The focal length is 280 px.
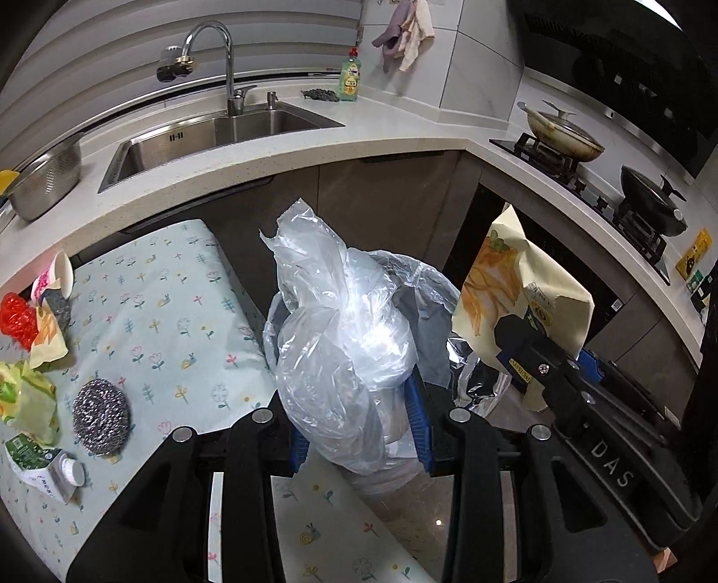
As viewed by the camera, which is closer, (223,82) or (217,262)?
(217,262)

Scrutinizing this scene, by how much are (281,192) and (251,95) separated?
0.574m

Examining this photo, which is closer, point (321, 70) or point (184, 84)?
point (184, 84)

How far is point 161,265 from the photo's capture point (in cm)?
31.0

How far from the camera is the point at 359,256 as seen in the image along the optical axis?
118 millimetres

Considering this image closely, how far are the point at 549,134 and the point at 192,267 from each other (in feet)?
3.320

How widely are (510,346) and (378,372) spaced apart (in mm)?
71

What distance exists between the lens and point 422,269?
35.6cm

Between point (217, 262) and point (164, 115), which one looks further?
point (164, 115)

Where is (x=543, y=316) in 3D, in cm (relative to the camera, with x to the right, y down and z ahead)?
(8.7, 1.2, 11.1)

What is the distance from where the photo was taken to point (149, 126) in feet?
1.868

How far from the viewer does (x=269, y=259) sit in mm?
608

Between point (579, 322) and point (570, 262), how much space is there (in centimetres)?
74.8

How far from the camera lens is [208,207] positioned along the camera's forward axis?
42.0 centimetres

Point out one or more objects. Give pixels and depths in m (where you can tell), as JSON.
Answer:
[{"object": "crumpled clear plastic bag", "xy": [332, 340]}, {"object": "floral table", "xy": [179, 323], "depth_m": 0.258}]

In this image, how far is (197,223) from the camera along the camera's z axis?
1.252 feet

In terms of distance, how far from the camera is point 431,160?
0.712 meters

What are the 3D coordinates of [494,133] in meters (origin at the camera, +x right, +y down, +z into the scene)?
(0.551, -0.649, 0.903)
